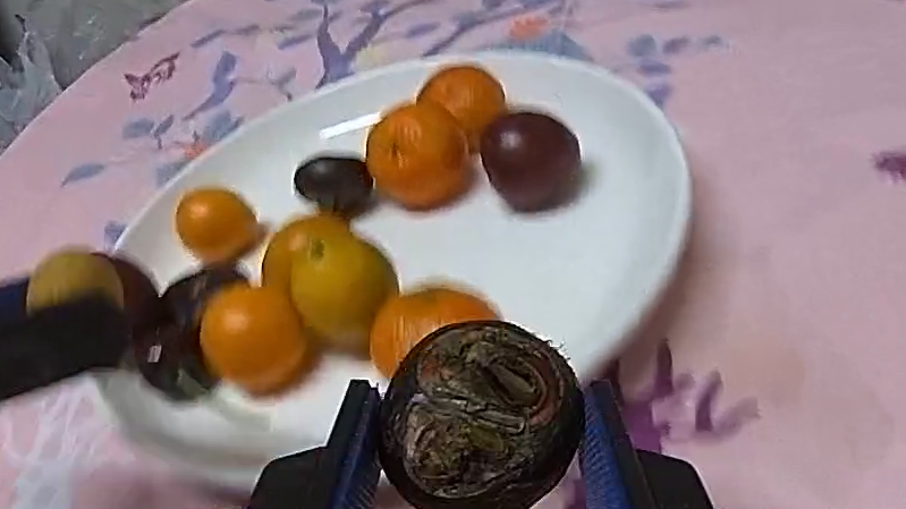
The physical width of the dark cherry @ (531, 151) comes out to 39 mm.
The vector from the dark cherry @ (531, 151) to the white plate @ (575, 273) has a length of 52 mm.
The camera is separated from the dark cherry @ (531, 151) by 273 mm.
